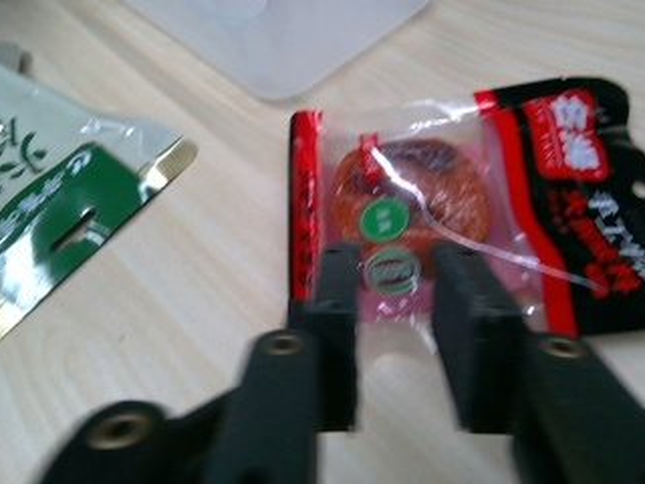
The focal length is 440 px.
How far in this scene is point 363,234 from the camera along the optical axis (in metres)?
0.157

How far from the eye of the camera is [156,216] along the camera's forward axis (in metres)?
0.201

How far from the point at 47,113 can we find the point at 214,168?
3.68 inches

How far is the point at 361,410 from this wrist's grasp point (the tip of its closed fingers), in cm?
5.9

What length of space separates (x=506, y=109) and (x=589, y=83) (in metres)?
0.039

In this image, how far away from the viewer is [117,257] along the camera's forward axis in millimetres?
192

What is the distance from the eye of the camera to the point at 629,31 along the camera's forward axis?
0.716 feet

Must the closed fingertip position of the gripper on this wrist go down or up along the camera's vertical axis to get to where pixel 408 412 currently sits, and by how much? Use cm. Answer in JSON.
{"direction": "down", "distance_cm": 4.9}

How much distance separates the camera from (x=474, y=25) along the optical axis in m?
0.241

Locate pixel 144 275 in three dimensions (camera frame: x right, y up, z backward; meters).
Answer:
(-0.073, -0.014, -0.185)

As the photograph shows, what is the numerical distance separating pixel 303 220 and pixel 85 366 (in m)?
0.097

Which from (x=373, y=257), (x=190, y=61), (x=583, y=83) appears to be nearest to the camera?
(x=373, y=257)

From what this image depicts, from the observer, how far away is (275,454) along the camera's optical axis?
5.0 cm

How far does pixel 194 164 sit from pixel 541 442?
0.192m

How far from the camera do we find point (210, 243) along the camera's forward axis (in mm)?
189

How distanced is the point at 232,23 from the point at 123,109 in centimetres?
9.6

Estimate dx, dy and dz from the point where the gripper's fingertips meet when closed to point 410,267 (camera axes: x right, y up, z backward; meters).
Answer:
(0.014, -0.002, -0.037)

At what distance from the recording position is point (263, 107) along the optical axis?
0.229 metres

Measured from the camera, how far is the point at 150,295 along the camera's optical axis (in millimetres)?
179

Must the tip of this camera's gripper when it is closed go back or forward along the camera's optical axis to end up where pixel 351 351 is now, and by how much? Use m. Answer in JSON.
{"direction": "back", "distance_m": 0.036}

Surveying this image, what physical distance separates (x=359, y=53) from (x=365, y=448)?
0.193 m

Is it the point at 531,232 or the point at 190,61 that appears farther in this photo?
the point at 190,61

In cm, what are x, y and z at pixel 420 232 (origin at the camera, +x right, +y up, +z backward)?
(3.5, 0.3, -15.4)

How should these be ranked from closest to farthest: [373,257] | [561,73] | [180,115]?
[373,257]
[561,73]
[180,115]

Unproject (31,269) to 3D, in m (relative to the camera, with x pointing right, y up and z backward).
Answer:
(-0.121, -0.011, -0.191)

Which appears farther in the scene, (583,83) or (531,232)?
(583,83)
